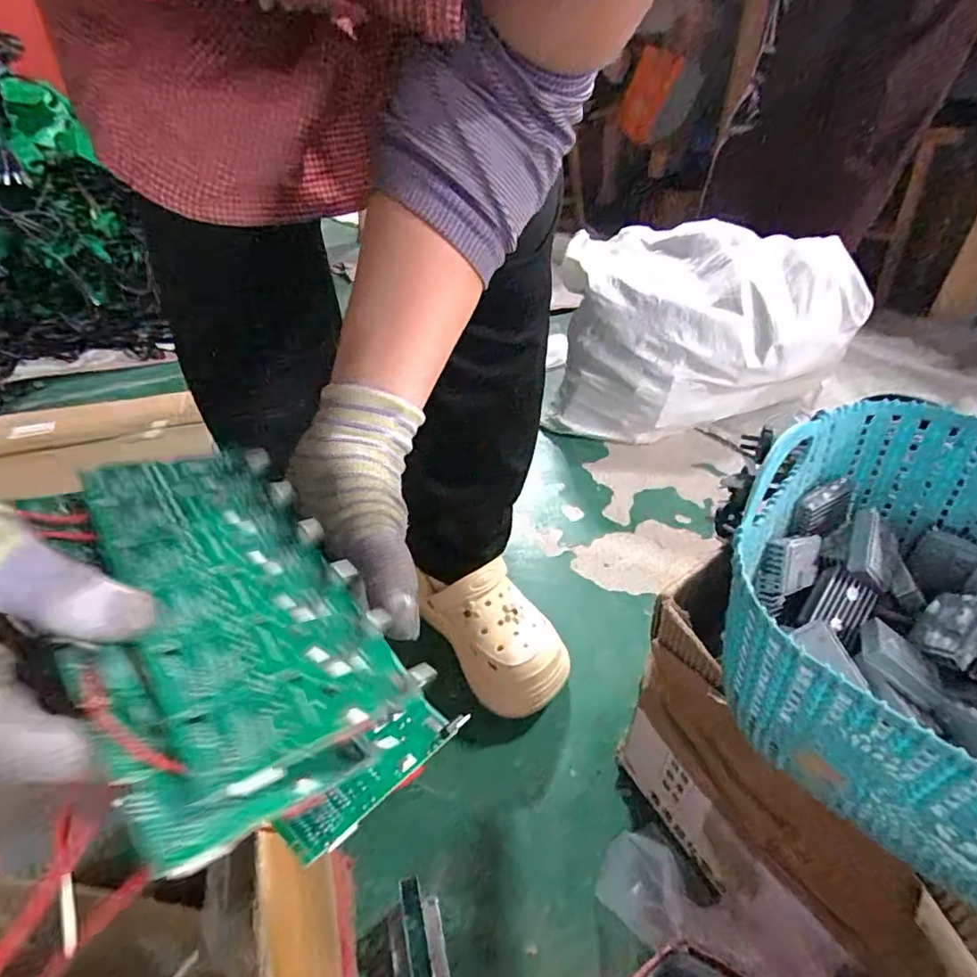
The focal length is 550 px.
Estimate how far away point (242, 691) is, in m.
0.232
